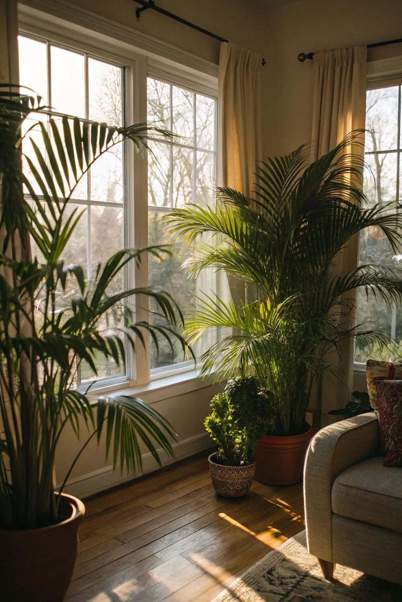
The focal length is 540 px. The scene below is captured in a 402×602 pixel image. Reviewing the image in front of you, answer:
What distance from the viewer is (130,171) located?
3.15m

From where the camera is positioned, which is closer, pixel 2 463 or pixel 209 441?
pixel 2 463

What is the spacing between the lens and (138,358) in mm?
3205

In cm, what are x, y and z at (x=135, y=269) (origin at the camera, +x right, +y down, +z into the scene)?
(-38, -18, 316)

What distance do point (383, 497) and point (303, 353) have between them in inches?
48.0

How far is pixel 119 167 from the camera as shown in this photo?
10.3 ft

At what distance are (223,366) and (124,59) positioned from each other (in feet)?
5.92

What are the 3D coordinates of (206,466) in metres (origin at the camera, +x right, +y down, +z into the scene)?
(0.04, 1.05, 3.42)

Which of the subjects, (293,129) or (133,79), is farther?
(293,129)

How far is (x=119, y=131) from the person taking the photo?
1.87m

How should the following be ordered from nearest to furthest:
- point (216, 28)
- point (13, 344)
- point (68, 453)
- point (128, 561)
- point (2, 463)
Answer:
point (13, 344) < point (2, 463) < point (128, 561) < point (68, 453) < point (216, 28)

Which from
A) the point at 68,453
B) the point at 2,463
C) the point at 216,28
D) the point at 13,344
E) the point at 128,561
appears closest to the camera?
the point at 13,344

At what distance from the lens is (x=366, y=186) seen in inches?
144

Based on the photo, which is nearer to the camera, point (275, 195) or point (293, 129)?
point (275, 195)

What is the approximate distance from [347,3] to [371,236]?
1566 millimetres

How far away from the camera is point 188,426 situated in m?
3.56

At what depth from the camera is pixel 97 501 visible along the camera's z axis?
9.50 ft

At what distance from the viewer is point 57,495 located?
6.92 ft

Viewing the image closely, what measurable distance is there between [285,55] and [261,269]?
1.79 metres

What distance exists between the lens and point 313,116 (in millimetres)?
3652

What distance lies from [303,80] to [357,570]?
10.3 ft

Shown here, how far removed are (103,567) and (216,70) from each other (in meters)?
2.97

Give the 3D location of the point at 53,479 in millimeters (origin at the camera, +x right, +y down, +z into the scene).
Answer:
(-683, 828, 2516)
